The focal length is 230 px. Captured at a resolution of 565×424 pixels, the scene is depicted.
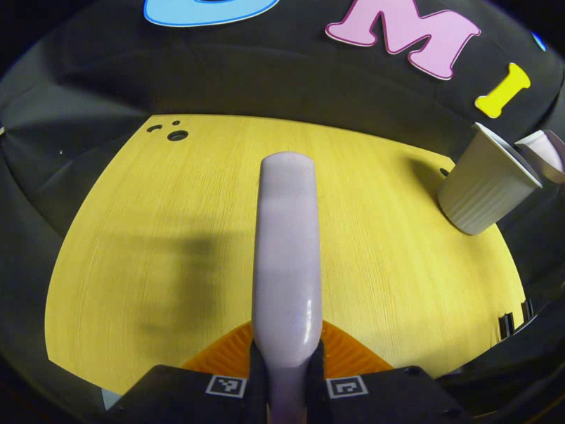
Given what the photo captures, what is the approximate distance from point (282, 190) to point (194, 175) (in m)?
0.345

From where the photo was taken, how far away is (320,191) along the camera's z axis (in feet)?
1.463

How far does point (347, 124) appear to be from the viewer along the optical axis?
617 millimetres

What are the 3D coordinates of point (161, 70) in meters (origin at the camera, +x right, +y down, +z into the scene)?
(-0.312, -0.421, 0.410)

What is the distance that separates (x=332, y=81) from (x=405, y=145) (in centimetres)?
37.6

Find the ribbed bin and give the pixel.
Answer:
(484, 185)

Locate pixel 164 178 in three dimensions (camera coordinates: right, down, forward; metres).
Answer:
(-0.238, -0.078, 0.405)

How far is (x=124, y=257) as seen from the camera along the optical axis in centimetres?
28.4

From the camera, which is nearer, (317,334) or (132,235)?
(317,334)

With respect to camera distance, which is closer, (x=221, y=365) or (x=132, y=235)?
(x=221, y=365)

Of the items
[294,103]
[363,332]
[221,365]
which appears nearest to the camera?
[221,365]

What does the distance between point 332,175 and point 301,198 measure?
0.376 metres

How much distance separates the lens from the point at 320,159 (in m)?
0.516

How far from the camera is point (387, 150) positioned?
0.616m

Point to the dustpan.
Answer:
[547, 152]

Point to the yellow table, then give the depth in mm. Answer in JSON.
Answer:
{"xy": [152, 245], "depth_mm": 310}

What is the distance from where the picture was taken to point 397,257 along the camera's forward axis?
0.367m

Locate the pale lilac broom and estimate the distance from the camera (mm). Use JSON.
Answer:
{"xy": [286, 245], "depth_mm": 119}

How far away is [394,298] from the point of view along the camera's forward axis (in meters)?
0.312

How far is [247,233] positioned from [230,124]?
1.275ft

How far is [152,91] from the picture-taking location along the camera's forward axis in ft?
1.542
